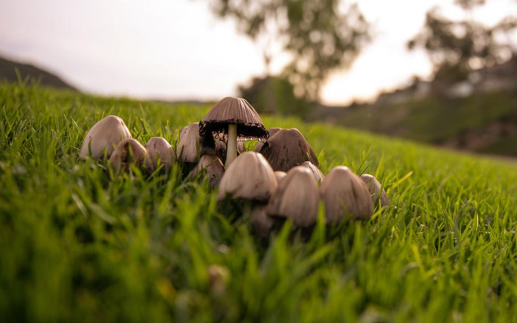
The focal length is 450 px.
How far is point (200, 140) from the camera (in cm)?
27.4
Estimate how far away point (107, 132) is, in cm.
26.7
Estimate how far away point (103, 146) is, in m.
0.265
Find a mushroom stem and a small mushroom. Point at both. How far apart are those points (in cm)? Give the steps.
Mushroom stem: pixel (231, 144), depth ≈ 27.6 cm
Small mushroom: pixel (233, 124), depth ≈ 27.5 cm
Difference in the image plane ≈ 1.2 cm
Depth difference = 27.6 - 27.5 = 0.1 cm
Distance = √(difference in the image plane² + depth difference²) = √(1.2² + 0.1²) = 1.2 cm
